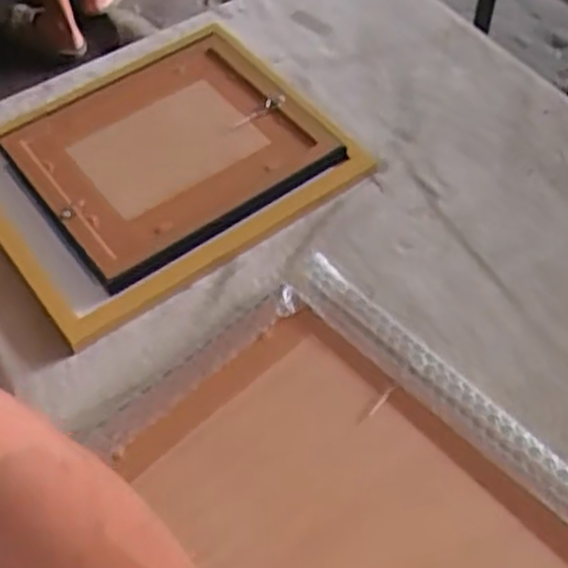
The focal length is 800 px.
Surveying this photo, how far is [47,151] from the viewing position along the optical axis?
761 millimetres

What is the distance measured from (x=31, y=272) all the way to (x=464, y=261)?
376 millimetres

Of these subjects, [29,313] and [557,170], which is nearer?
[29,313]

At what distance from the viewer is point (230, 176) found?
2.404 feet

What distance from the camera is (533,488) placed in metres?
0.559

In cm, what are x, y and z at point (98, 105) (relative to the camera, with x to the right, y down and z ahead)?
(-19.0, -18.2, 80.6)

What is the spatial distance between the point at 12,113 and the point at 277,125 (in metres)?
0.280

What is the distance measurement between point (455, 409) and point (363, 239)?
7.32 inches

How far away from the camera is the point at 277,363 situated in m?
0.627

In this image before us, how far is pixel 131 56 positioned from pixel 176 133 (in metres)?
0.150

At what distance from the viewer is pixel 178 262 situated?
69.2 cm

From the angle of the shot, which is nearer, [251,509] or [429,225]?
[251,509]

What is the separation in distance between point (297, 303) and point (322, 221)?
111 millimetres

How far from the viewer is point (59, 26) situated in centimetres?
206.2

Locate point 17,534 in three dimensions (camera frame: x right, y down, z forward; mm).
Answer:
(-107, 101, 319)

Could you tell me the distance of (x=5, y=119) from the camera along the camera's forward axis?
812 millimetres

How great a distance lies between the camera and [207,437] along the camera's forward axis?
593mm

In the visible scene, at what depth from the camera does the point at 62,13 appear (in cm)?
201.0

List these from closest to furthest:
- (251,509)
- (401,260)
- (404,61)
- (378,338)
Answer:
(251,509) → (378,338) → (401,260) → (404,61)

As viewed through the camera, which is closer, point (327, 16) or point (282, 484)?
point (282, 484)

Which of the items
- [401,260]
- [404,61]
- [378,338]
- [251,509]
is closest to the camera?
[251,509]

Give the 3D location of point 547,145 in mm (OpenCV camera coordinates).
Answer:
(251, -133, 769)

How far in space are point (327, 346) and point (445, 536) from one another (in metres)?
0.165
